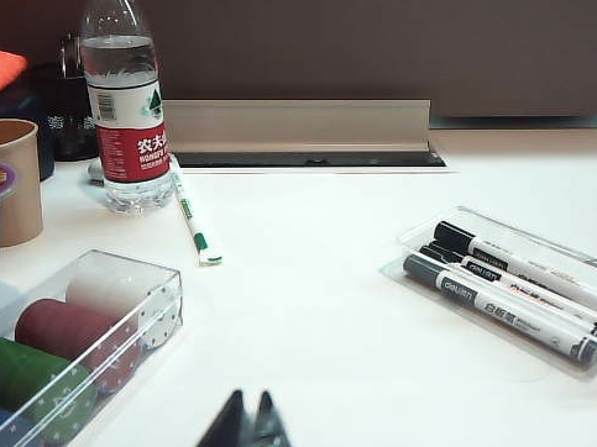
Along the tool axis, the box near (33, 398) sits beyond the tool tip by 12 centimetres.
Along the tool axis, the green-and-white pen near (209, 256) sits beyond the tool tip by 31 centimetres.
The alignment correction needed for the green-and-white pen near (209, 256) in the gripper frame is 7 centimetres to the left and 19 centimetres down.
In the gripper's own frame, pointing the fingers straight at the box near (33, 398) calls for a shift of 12 centimetres to the left and 14 centimetres down.
